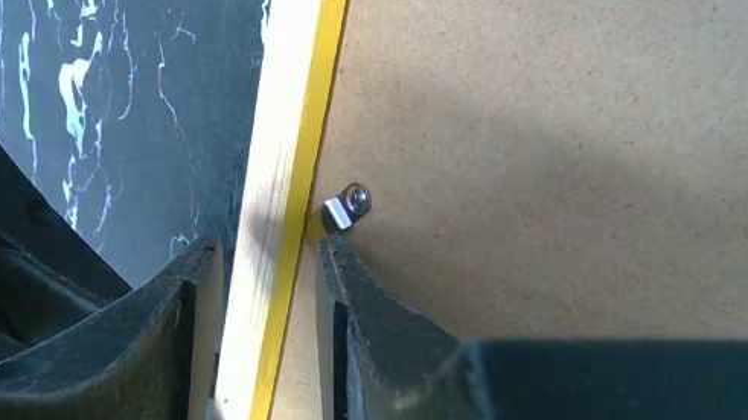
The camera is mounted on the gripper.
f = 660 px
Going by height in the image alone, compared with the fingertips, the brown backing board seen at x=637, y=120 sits higher.
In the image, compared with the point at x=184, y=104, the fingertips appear lower.
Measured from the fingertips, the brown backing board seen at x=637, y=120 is 0.081 metres away.
